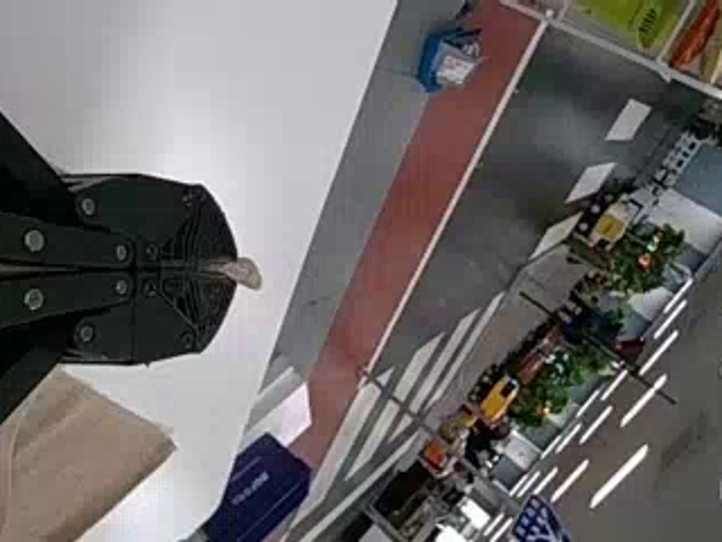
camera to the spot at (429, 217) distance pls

From the look of it, the spot at (429, 217) is 10.5 feet from the camera.

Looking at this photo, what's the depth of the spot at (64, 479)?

Looking through the camera, the spot at (64, 479) is about 1.9 feet away.

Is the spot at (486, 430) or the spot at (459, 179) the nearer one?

Out of the spot at (486, 430) and the spot at (459, 179), closest to the camera is the spot at (459, 179).

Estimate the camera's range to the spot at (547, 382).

The picture puts the spot at (547, 382) at a depth of 34.7 feet.

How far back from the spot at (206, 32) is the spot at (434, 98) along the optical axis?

In this image, the spot at (434, 98) is behind the spot at (206, 32) by roughly 6.5 feet.

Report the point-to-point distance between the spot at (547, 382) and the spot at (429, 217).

The distance separating the spot at (547, 382) and the spot at (429, 217) is roughly 28.7 feet.

